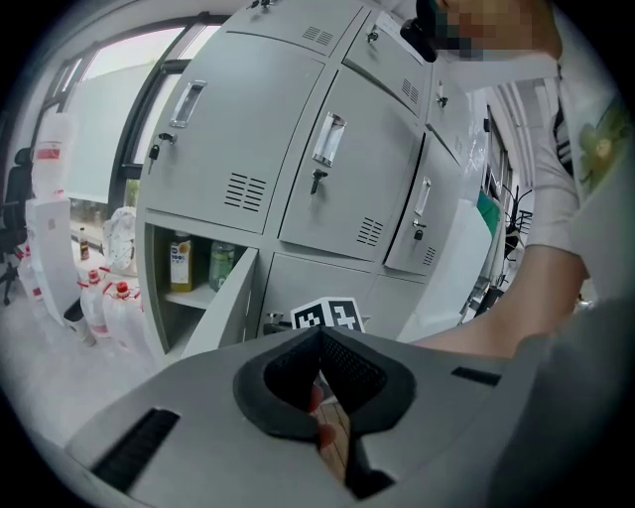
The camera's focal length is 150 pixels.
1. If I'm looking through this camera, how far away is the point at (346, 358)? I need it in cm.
7.5 cm
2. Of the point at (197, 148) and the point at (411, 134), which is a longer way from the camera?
The point at (411, 134)
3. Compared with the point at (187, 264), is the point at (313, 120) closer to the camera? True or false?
True
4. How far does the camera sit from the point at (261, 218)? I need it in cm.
27.8 cm
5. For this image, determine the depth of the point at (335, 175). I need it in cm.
27.7 cm
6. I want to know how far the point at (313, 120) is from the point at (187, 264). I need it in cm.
46.6 cm
